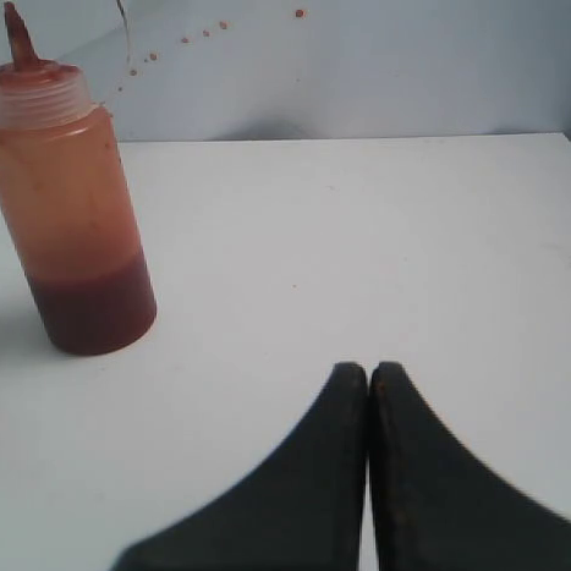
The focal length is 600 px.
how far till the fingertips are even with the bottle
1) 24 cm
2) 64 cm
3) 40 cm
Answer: 1
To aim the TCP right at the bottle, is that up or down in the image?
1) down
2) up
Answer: 2
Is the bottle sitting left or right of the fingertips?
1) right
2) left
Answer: 2
